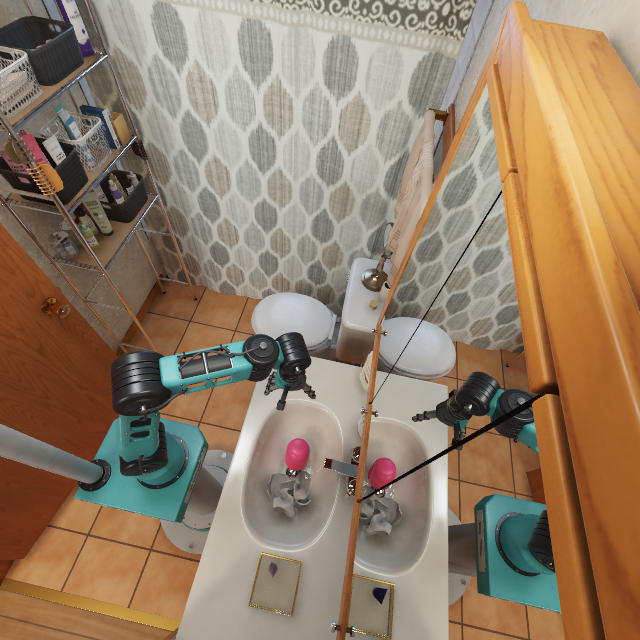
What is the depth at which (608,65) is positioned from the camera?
37.6cm

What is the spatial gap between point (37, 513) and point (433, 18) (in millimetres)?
2503

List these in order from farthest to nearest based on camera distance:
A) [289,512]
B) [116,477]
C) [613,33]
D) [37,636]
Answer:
[37,636], [289,512], [116,477], [613,33]

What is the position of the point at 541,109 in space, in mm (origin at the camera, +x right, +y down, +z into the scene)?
(186, -177, 297)

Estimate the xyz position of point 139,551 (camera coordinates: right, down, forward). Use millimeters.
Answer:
(-872, 1119, 1705)

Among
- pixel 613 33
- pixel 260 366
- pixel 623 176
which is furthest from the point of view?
pixel 260 366

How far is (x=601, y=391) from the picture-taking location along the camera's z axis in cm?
17.1

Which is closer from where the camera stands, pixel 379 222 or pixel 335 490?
pixel 335 490

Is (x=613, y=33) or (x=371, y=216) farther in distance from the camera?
(x=371, y=216)

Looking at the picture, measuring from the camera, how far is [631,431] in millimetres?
151

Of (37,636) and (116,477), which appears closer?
(116,477)

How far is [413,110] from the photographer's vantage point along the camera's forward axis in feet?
4.26

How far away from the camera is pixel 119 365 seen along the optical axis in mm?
643

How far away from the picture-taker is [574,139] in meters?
0.27

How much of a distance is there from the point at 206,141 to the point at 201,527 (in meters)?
1.77

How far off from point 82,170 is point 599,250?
1.56 meters

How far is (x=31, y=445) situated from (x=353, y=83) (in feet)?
4.69

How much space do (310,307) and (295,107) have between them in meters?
1.00

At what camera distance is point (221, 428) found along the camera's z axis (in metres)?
2.05

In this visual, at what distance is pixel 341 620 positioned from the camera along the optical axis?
646 millimetres

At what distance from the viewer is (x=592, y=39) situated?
1.361ft

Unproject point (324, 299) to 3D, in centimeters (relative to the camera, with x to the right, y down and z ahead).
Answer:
(3.0, -13.8, 236.9)

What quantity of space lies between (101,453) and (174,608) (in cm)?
102.9
